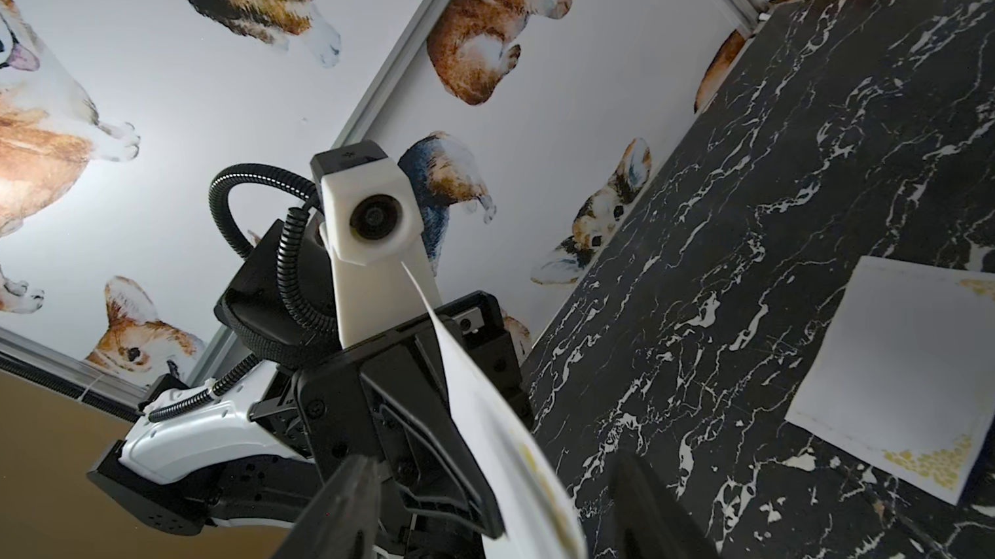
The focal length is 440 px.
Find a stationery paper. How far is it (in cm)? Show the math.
Position in the image: (900, 389)
Endpoints: (869, 463), (954, 270)
Size in the image = √((954 - 869)² + (463 - 270)²) = 211 px
Real size ≈ 14.2 cm
Depth = focal length × real size / size in the image = 440 × 14.2 / 211 = 29.6 cm
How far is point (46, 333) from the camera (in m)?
0.639
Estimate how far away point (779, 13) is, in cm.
64.0
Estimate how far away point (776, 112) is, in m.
0.547
